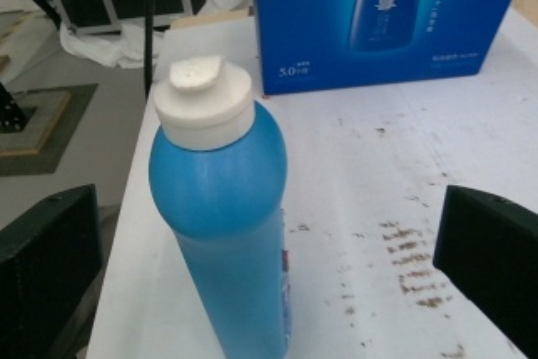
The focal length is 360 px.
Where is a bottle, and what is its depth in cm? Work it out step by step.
Pixel: (218, 152)
Edge pixels: (161, 214), (282, 211)
Apparent size = √((282 − 161)² + (214 − 211)²) = 121 px
Physical size ≈ 4.2 cm
Depth = focal length × physical size / apparent size = 360 × 4.2 / 121 = 12.5 cm
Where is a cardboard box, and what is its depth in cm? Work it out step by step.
Pixel: (355, 32)
Edge pixels: (259, 35), (493, 35)
Apparent size = 493 − 259 = 234 px
Physical size ≈ 24.3 cm
Depth = focal length × physical size / apparent size = 360 × 24.3 / 234 = 37.4 cm
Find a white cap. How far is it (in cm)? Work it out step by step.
Pixel: (203, 99)
Edge pixels: (156, 108), (251, 98)
Apparent size = √((251 − 156)² + (108 − 98)²) = 96 px
Physical size ≈ 2.9 cm
Depth = focal length × physical size / apparent size = 360 × 2.9 / 96 = 10.9 cm
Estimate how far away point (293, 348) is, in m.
0.237
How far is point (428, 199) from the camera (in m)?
0.303
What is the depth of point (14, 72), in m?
1.980
